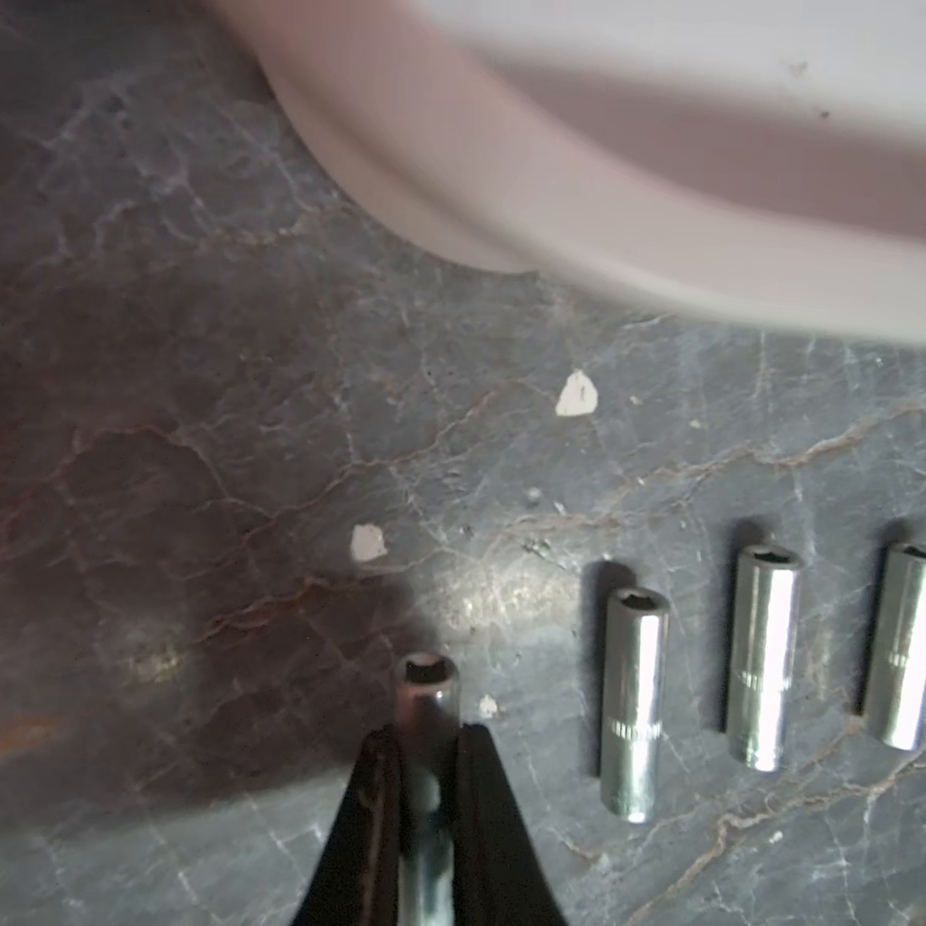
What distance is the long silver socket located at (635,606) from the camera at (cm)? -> Looks like 10.5cm.
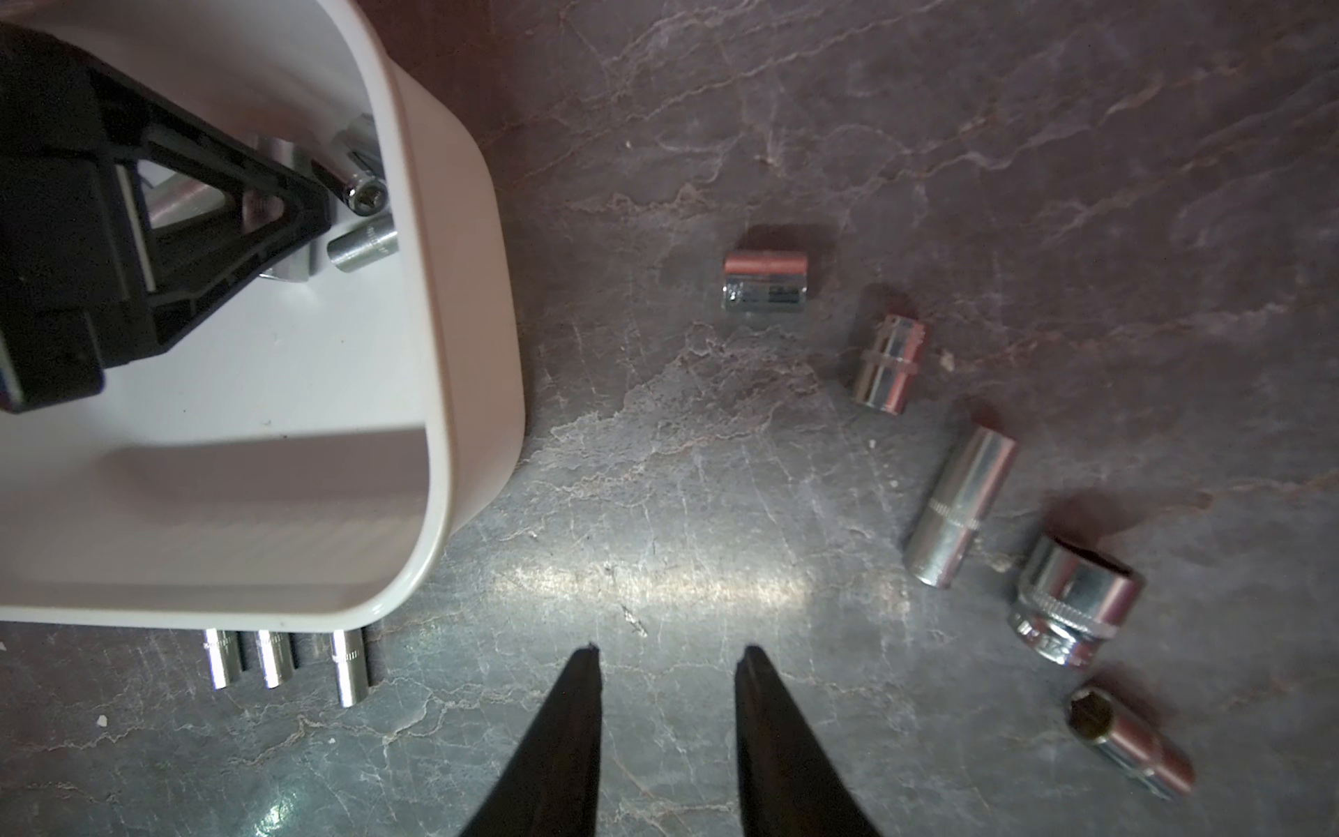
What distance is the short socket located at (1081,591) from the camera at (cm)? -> Looks like 12.9cm.
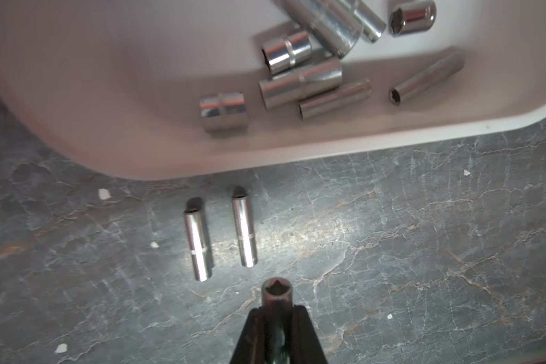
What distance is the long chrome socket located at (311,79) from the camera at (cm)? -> Looks like 13.2cm.
